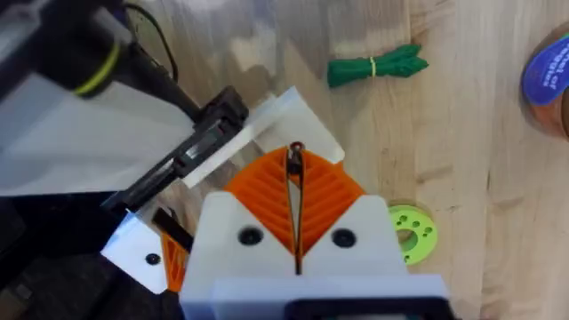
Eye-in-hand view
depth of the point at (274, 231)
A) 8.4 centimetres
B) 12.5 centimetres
B
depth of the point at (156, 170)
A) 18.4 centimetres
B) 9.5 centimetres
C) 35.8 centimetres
A
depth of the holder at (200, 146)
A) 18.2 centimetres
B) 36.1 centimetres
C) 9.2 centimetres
A
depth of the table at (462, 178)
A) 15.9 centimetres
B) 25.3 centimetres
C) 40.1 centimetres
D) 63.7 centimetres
C
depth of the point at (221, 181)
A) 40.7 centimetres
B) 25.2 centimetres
A
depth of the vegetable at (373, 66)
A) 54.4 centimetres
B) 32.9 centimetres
B
